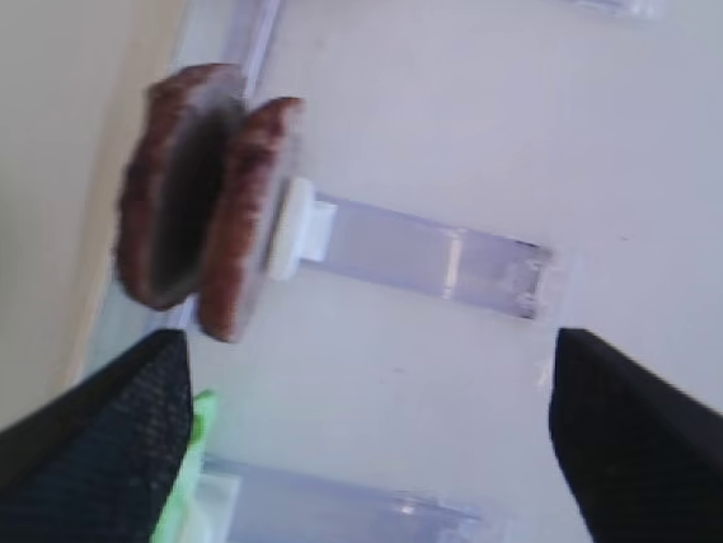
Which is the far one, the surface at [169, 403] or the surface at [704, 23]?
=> The surface at [704, 23].
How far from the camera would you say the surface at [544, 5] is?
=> About 27.5cm.
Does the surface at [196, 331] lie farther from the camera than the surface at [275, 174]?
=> Yes.
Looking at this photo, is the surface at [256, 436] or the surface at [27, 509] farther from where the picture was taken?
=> The surface at [256, 436].
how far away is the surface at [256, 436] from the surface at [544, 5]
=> About 23.5cm.
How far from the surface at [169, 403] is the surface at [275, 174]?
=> About 10.0cm.
